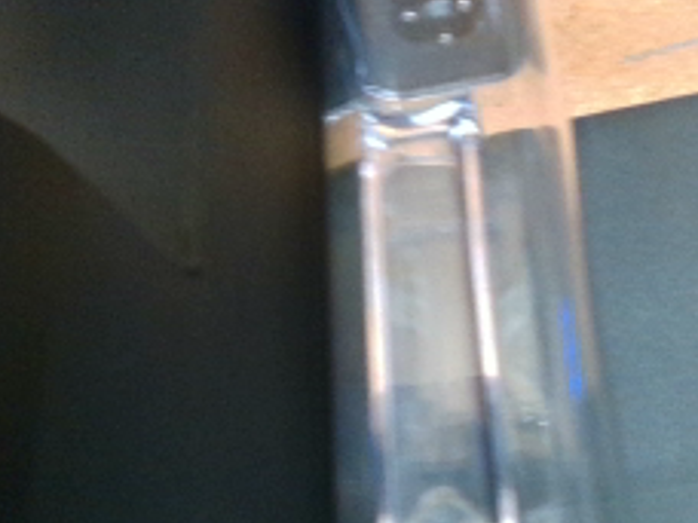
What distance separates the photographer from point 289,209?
24.8cm

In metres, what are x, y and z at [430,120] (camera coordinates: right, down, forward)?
(0.019, -0.034, 0.224)

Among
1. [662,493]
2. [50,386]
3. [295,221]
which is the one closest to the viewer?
[50,386]

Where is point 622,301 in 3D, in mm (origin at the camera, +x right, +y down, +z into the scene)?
(132, 19, 450)

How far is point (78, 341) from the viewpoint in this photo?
0.136m

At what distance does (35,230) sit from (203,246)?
62 mm

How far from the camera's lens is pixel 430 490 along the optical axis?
0.613 feet

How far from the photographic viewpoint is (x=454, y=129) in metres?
0.222

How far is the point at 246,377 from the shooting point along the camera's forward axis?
0.649ft

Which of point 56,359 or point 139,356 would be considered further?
point 139,356

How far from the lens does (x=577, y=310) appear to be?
24.1 centimetres

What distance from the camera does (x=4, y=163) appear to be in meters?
0.129

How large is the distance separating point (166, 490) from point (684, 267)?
1.156ft

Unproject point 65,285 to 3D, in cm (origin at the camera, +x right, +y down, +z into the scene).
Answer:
(-4.0, 0.4, 13.5)

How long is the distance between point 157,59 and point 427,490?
0.371 ft

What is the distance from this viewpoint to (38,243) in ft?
0.429

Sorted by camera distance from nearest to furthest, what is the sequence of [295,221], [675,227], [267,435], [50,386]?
1. [50,386]
2. [267,435]
3. [295,221]
4. [675,227]

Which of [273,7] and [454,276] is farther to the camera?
[273,7]

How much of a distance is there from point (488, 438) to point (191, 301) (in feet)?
0.217

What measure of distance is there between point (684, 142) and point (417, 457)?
13.43 inches

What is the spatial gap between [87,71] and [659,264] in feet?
1.043

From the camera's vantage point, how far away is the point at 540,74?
0.287 meters

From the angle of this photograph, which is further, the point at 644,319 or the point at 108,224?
the point at 644,319
